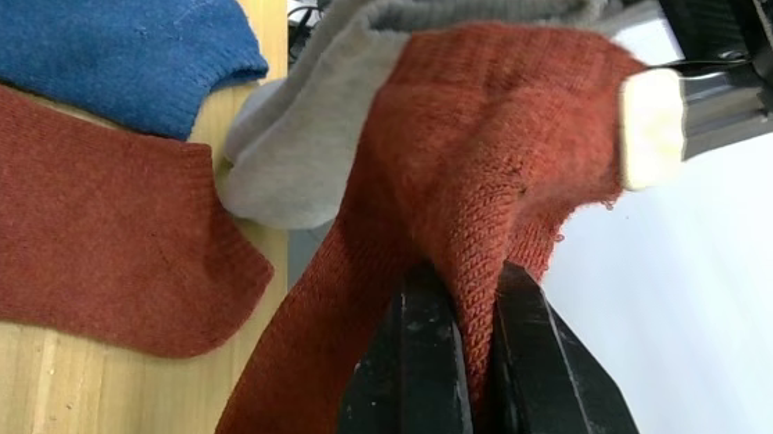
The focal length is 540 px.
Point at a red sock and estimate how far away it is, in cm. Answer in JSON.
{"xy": [104, 239], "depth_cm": 22.7}
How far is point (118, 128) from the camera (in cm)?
25.0
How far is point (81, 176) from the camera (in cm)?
22.5
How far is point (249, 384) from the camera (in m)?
0.114
